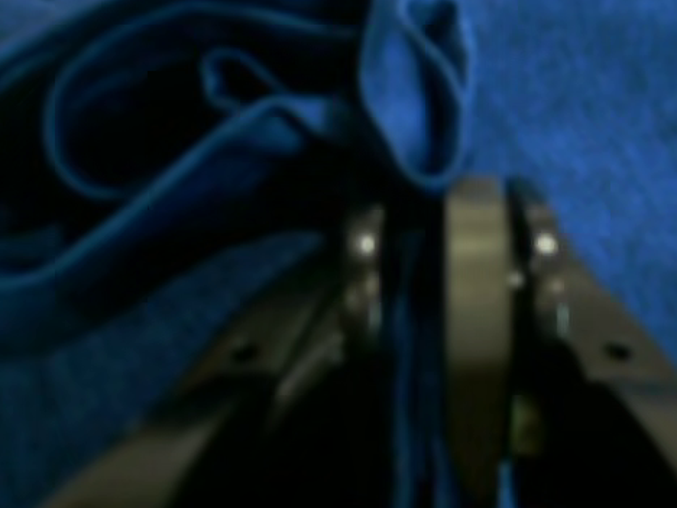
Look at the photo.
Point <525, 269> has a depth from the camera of 9.9 centimetres.
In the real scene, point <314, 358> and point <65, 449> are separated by 5.3 centimetres, point to point.
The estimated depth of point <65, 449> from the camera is 12.4 centimetres.
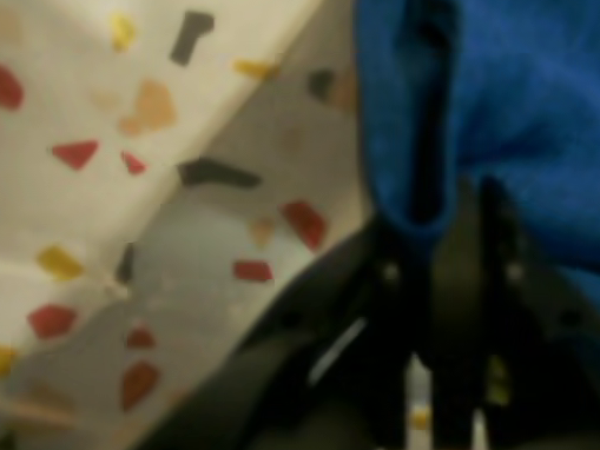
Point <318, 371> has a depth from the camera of 8.0 centimetres.
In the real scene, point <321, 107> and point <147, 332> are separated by 7.2 centimetres, point to point.
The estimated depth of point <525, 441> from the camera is 8.7 centimetres.
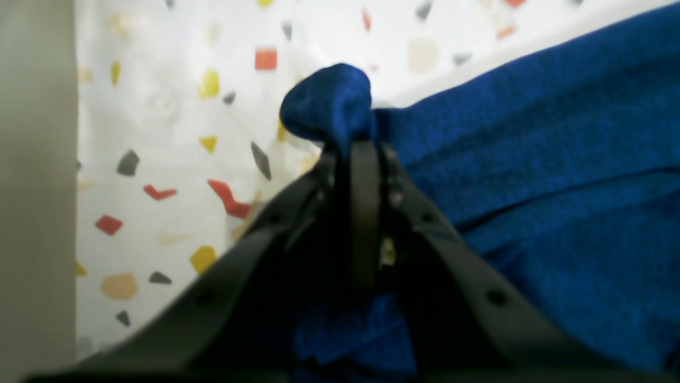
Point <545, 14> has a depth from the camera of 10.8 centimetres.
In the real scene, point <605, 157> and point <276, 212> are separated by 10.0 centimetres, point to point.
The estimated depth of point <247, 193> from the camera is 13.8 centimetres.
